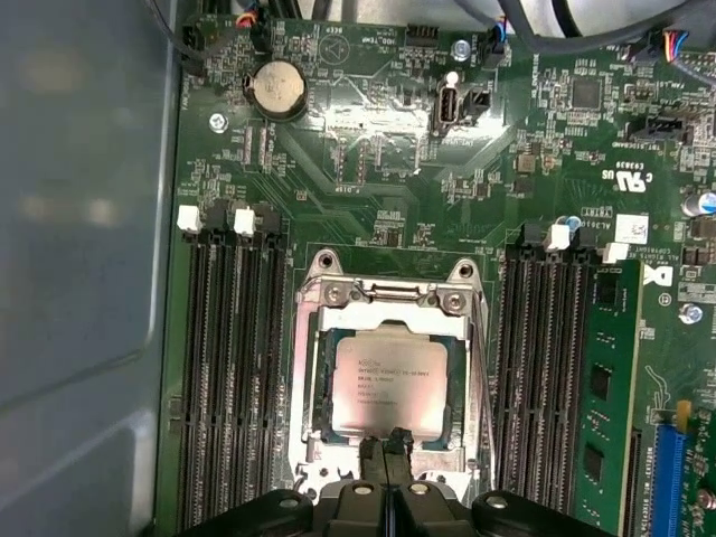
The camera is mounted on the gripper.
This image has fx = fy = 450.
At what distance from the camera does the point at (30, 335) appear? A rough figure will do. 107 millimetres
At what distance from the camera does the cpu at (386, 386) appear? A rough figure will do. 171 millimetres
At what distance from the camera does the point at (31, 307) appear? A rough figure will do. 106 millimetres
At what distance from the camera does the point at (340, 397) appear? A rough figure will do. 171 millimetres
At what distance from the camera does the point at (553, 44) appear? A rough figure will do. 165 millimetres
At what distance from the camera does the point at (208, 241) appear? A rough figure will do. 169 millimetres
